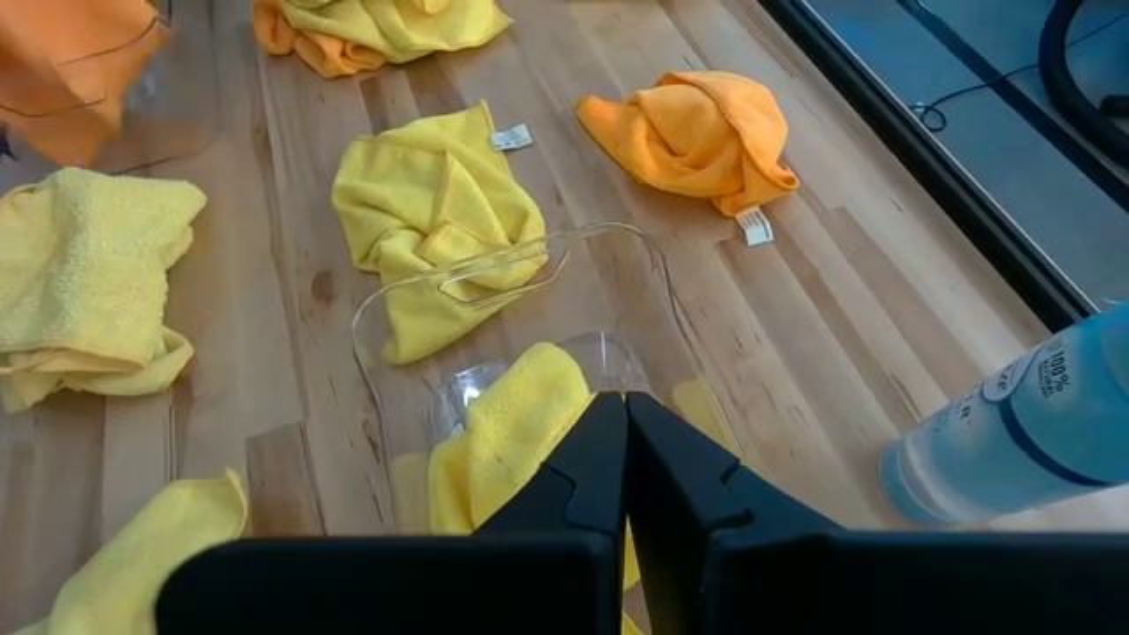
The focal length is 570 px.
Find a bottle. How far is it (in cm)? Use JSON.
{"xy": [1020, 448], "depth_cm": 23.7}
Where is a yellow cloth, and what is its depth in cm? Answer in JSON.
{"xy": [96, 231], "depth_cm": 37.6}
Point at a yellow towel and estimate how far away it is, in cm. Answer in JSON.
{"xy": [194, 517], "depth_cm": 31.6}
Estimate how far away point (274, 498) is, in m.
0.356
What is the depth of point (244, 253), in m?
0.449
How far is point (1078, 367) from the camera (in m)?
0.208
